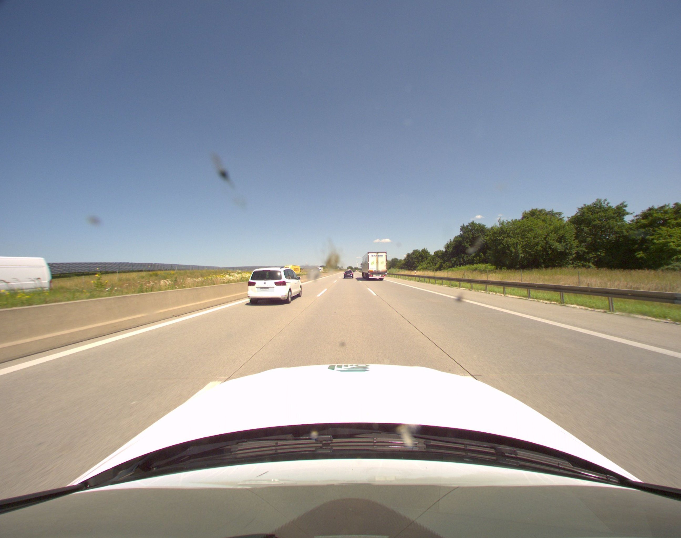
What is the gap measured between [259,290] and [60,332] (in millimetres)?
4597

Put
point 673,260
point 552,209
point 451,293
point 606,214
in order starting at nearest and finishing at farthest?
point 451,293 → point 673,260 → point 606,214 → point 552,209

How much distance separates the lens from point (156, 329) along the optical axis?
6822mm

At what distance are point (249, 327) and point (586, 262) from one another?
42.5 meters

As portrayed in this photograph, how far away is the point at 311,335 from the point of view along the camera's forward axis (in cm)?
586

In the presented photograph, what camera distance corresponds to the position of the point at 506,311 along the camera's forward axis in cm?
874

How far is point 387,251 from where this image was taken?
3437cm

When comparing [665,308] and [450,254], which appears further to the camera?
[450,254]

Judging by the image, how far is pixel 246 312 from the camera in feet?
30.9

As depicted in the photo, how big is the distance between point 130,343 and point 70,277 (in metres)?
11.9

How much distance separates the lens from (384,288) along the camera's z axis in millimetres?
20069

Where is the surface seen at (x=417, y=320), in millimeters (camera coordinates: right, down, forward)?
(2138, 1543, 7581)

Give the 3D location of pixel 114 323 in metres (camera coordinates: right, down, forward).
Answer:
(-5.97, 1.44, 6.60)

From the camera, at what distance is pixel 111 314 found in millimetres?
6591

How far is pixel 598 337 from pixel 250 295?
30.2ft

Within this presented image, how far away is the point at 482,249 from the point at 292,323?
59553 millimetres

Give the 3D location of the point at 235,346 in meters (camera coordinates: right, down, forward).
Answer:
(-2.20, 1.56, 5.11)

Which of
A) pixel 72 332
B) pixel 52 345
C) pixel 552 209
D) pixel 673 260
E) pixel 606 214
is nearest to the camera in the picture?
pixel 52 345

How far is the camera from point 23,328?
4.82 meters

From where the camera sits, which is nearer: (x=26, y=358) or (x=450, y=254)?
(x=26, y=358)

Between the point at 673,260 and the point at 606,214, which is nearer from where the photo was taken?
the point at 673,260

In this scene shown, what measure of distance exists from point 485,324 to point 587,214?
3909 cm

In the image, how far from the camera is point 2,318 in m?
4.52
